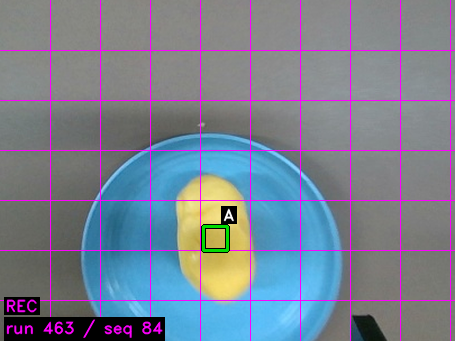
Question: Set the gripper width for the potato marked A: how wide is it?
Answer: Maybe 5.2 cm.

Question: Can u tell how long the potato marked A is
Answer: 9.4 cm or so.

